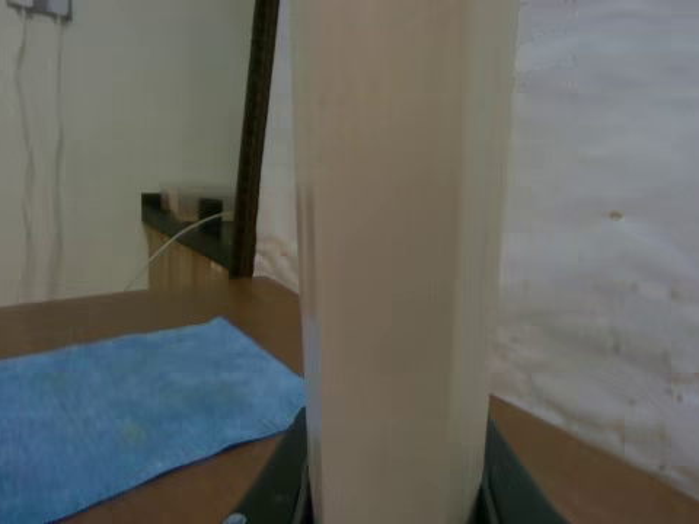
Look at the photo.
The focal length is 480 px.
distance from camera to point 680,323	17.0 in.
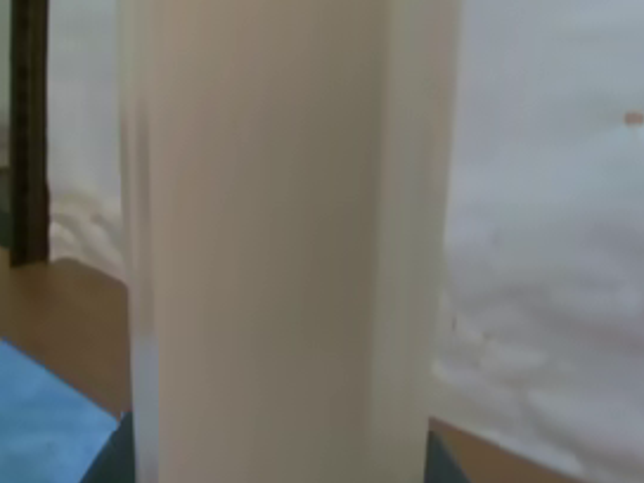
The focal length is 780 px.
distance from camera to point 472,356	23.6 in.
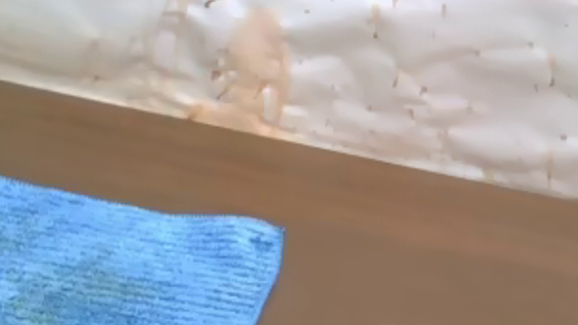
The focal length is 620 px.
distance from camera to point 402,262	17.8 in.
